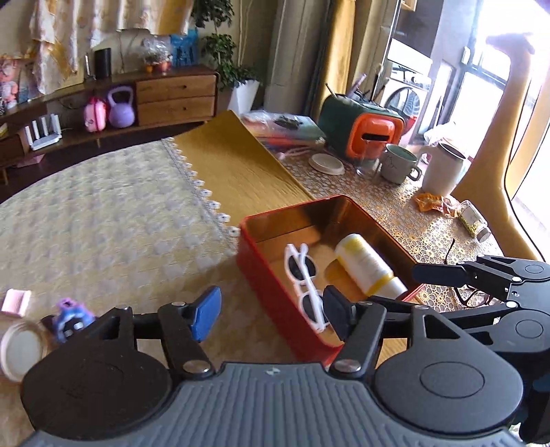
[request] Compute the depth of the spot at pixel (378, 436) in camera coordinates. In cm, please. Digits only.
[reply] 3.5
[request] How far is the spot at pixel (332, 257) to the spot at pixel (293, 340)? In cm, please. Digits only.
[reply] 15.5
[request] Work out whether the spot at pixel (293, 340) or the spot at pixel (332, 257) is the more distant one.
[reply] spot at pixel (332, 257)
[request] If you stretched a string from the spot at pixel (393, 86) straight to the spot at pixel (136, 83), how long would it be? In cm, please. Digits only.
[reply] 174.9
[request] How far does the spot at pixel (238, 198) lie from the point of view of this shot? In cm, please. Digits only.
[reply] 43.3
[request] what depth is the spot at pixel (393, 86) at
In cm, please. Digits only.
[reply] 155.9
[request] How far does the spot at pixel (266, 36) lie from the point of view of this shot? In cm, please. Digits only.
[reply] 143.1
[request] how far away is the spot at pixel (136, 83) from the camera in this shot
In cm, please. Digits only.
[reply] 117.1
